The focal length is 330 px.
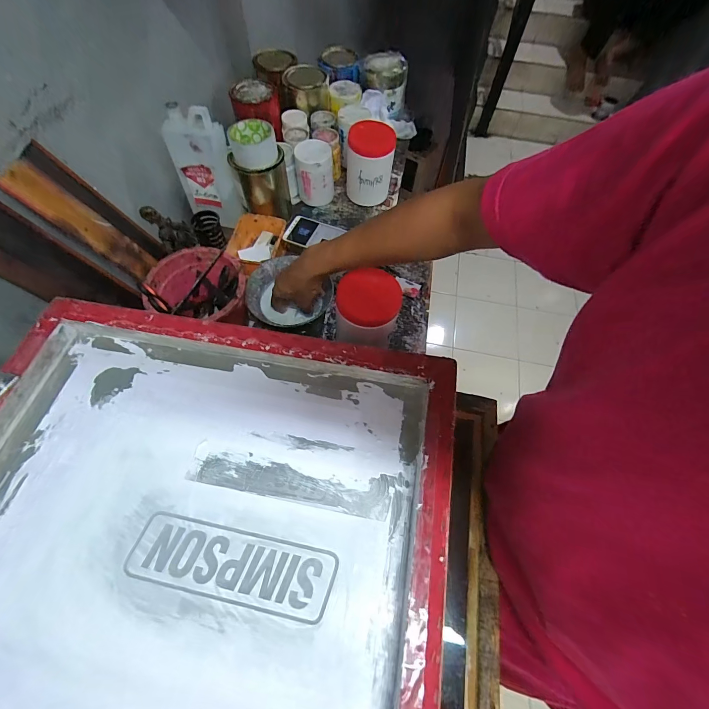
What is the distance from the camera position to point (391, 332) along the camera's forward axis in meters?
0.636

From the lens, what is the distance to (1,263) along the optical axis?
1.369ft

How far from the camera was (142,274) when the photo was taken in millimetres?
560

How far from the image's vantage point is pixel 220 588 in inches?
11.76

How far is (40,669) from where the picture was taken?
27.4 cm

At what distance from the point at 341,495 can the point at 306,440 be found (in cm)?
6.8

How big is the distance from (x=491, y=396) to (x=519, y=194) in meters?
1.395

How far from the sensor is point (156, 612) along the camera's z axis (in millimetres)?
291

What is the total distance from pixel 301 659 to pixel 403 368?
0.276 metres

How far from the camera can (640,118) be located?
7.67 inches

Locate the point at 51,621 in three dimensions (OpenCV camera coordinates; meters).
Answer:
(-0.266, 0.235, 0.289)

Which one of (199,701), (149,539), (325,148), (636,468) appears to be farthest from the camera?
(325,148)

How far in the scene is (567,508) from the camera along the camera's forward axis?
0.225 m

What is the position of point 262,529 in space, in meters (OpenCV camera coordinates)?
(-0.090, 0.171, 0.321)

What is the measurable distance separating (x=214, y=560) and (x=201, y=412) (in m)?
0.150

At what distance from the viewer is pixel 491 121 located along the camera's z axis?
2.194 meters

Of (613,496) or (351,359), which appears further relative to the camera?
(351,359)

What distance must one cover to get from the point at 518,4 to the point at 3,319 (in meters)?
2.601

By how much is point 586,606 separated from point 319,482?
0.750ft

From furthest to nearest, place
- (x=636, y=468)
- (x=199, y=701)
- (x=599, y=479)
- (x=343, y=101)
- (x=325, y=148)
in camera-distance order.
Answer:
(x=343, y=101), (x=325, y=148), (x=199, y=701), (x=599, y=479), (x=636, y=468)

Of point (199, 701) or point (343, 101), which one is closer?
point (199, 701)

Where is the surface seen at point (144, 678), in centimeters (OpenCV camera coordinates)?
(-17.4, 26.8, 27.2)

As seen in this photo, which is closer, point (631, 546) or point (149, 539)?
point (631, 546)
